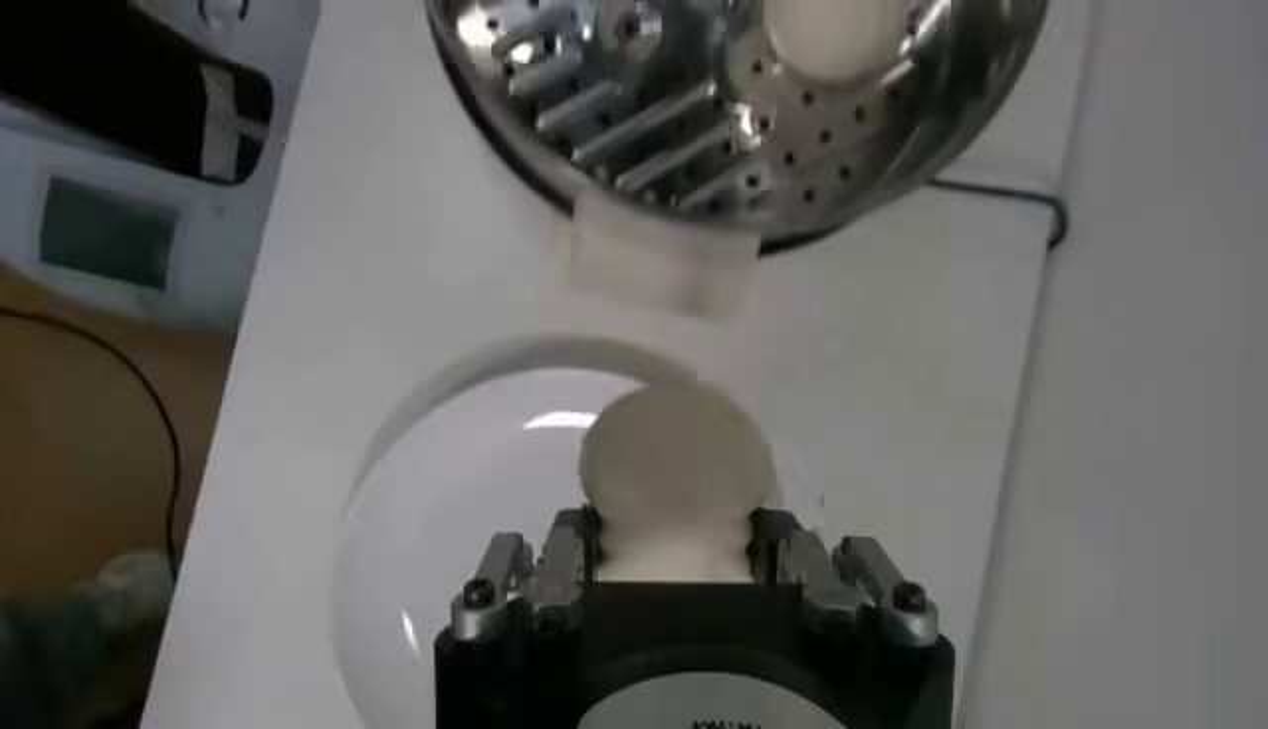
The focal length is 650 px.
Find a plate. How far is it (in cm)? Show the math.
Location: (458, 537)
Edges: (347, 677), (553, 369)
Size in pixels = sqrt((553 - 347)^2 + (677 - 369)^2) = 371 px
True size ≈ 24.7 cm
Distance = focal length * true size / size in pixels = 650 * 24.7 / 371 = 43.3 cm
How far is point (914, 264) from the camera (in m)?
0.517
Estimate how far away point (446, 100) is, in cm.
47.0
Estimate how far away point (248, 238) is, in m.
0.915
